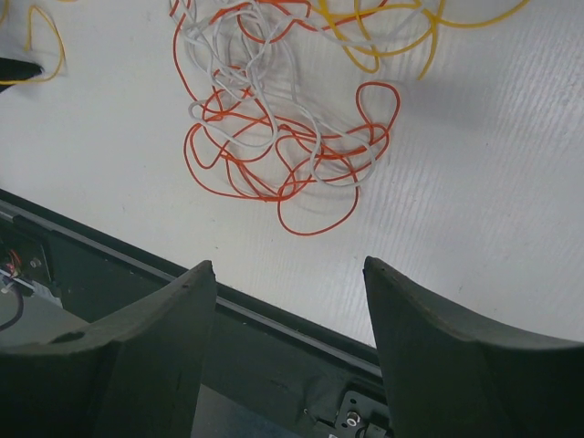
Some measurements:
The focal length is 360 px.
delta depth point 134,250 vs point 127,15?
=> Around 4.8 in deeper.
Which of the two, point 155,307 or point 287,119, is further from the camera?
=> Probably point 287,119.
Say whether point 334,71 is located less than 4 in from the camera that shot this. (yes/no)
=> no
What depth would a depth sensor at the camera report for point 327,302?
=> 12.4 in from the camera.
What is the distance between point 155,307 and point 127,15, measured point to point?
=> 10.9 in
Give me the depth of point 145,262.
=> 15.7 in from the camera.
